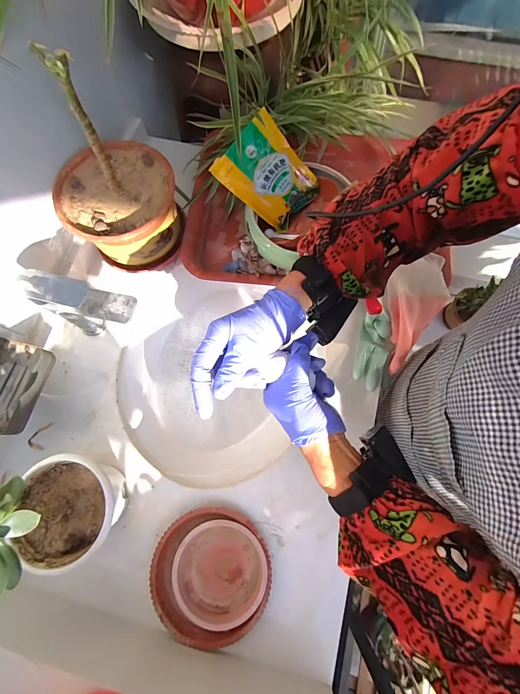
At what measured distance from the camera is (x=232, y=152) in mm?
487

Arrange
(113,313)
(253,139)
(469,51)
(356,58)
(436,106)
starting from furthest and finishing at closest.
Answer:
(436,106) → (469,51) → (356,58) → (253,139) → (113,313)

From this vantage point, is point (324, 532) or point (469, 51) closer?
point (324, 532)

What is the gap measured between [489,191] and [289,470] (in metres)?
0.43

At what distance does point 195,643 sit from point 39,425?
1.354ft

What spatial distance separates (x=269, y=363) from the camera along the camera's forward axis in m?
0.34

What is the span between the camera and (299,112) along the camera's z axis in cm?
57.8

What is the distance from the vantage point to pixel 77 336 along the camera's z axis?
0.56m

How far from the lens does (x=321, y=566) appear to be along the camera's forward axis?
476 millimetres

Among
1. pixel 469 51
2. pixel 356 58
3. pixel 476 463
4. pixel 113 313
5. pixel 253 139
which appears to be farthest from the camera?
pixel 469 51

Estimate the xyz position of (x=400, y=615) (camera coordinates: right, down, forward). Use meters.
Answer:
(0.123, 0.236, 0.269)

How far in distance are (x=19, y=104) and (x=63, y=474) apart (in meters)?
0.50

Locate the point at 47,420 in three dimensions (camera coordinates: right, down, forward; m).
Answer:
(-0.366, 0.126, 0.528)

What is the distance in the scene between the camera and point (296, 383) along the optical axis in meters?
0.32

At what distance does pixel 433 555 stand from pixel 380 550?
0.05 meters

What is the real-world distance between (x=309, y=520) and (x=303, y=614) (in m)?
0.13

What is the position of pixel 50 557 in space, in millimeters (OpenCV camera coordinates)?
(-272, 273, 397)

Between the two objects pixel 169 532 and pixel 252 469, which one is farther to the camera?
pixel 252 469

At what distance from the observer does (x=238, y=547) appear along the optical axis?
0.47 metres

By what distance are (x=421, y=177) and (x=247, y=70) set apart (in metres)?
0.40

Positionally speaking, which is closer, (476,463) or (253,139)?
(476,463)

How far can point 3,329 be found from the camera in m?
0.48

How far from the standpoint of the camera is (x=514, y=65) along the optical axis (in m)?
1.44
